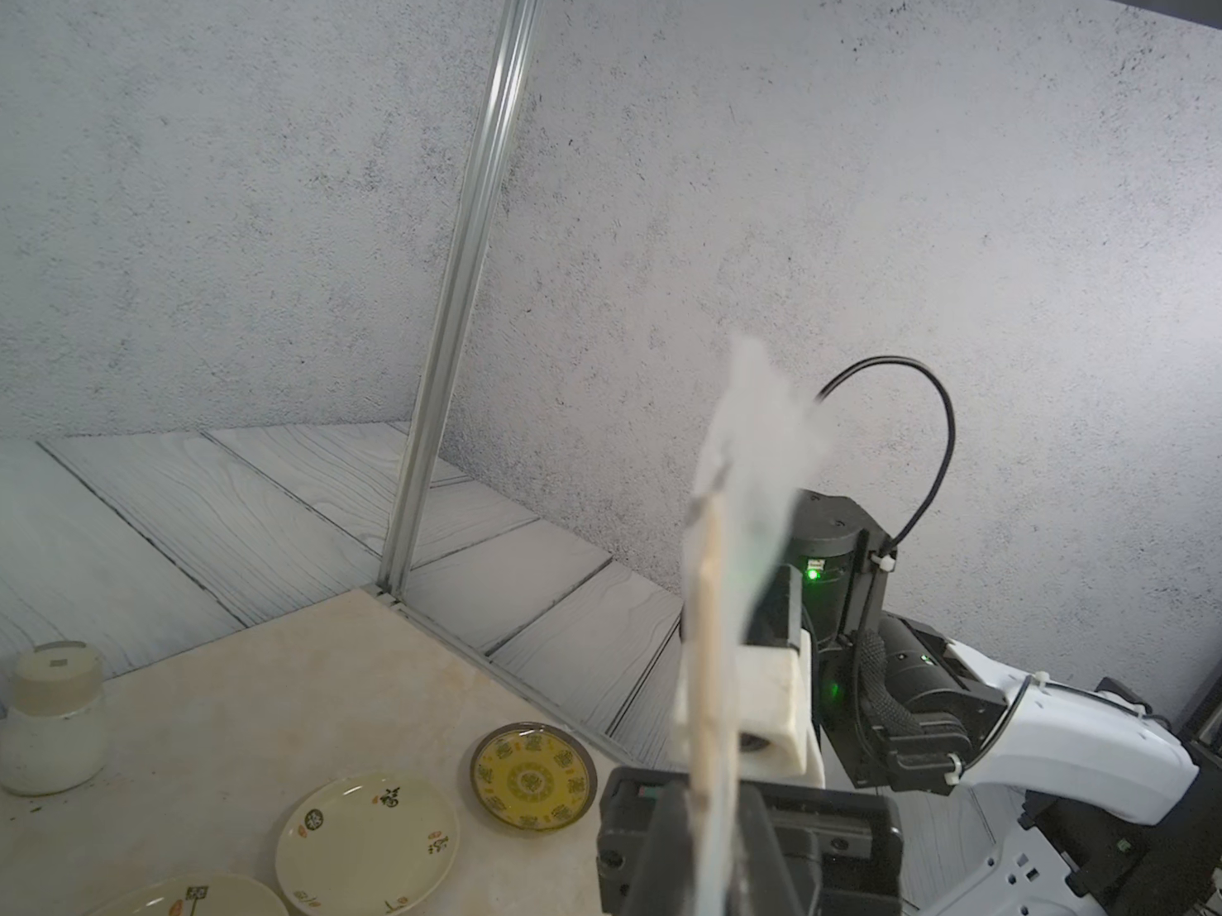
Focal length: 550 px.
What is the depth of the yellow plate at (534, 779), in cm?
62.2
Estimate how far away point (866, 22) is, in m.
0.582
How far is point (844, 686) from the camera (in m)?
0.260
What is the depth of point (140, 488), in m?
0.548
